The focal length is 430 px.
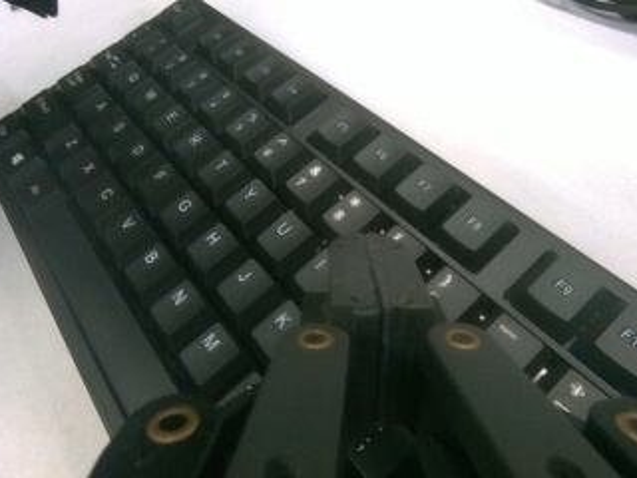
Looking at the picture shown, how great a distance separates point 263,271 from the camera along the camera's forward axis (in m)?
0.130

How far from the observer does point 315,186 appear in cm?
14.0

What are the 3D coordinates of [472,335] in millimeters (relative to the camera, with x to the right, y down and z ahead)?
(25, 15, 69)

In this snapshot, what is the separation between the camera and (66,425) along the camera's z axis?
13.9 centimetres

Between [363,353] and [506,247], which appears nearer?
[363,353]

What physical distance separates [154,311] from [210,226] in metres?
0.032

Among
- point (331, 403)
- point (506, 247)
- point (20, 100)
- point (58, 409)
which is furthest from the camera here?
point (20, 100)

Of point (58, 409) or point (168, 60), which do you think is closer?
point (58, 409)

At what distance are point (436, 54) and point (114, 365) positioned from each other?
0.178m

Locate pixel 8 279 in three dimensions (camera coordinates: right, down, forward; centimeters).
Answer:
(-12.4, 1.6, 17.4)

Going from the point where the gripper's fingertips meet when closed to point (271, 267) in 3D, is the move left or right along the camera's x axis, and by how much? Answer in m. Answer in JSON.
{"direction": "left", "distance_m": 0.025}

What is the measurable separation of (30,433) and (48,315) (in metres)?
0.041

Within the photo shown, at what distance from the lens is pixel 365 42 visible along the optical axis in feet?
0.679

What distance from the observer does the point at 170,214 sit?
0.148m

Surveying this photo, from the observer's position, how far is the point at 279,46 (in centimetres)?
21.8

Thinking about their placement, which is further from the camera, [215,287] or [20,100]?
[20,100]

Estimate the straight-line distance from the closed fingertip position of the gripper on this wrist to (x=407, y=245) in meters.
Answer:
0.019

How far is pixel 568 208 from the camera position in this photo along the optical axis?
144 millimetres

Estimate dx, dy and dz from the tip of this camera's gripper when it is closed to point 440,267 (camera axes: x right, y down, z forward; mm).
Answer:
(23, 1, 6)

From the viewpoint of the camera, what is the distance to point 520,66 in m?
0.181

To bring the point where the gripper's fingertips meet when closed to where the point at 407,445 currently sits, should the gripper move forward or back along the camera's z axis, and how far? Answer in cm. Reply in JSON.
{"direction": "back", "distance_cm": 2.9}

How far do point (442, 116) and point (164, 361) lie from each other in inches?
5.40

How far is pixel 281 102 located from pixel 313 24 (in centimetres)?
8.4

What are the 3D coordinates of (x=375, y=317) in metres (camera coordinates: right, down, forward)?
(0.010, 0.014, 0.075)

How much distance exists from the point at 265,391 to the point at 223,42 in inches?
6.86

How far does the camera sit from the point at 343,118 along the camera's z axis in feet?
0.501

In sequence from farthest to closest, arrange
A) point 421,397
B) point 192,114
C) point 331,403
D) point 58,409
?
point 192,114
point 58,409
point 421,397
point 331,403
